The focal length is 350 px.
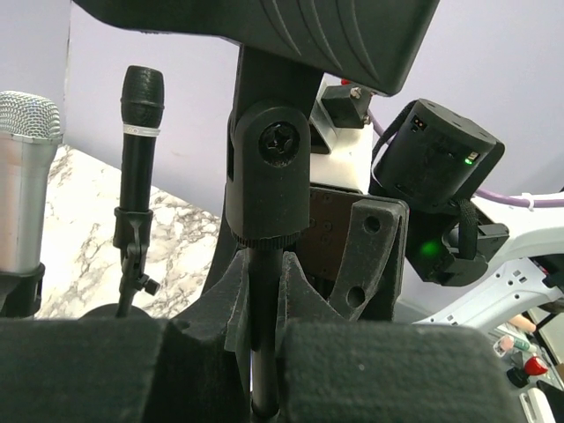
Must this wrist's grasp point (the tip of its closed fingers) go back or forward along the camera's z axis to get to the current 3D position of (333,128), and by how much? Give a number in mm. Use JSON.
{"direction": "forward", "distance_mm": 35}

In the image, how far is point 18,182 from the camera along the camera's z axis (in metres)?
0.28

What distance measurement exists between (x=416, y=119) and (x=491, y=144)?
0.153 ft

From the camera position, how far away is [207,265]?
660mm

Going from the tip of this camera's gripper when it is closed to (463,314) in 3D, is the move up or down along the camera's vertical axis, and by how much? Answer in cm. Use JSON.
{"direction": "down", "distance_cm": 11.8}

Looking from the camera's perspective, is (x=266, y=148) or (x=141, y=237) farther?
(x=141, y=237)

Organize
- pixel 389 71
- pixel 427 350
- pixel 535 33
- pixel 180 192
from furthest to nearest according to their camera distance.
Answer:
pixel 180 192 → pixel 535 33 → pixel 389 71 → pixel 427 350

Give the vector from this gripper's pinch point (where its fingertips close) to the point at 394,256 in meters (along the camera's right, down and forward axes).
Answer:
(0.057, 0.000, 0.010)

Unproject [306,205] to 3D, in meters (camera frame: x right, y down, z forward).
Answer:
(0.006, -0.003, 0.097)

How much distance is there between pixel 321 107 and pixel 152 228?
57.8 cm

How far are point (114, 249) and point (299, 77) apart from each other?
1.969ft

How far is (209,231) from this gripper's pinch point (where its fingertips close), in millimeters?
606

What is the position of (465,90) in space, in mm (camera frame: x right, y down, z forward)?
(324, -225, 614)

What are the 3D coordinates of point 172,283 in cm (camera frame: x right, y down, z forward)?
(-19.5, 11.7, 59.6)

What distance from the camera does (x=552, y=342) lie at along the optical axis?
92.56 inches

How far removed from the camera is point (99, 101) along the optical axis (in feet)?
2.40

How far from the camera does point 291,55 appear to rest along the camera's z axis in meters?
0.08

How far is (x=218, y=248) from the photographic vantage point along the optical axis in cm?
20.3

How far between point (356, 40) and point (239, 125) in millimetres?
33

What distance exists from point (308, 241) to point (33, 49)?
0.69m

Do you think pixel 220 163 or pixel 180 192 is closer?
pixel 220 163

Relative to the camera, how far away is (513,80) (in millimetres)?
594

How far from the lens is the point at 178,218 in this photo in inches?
28.49

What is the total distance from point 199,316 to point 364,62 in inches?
2.77

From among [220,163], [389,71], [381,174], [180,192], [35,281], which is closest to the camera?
[389,71]

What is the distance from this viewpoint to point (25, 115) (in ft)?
0.89

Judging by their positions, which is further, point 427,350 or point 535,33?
point 535,33
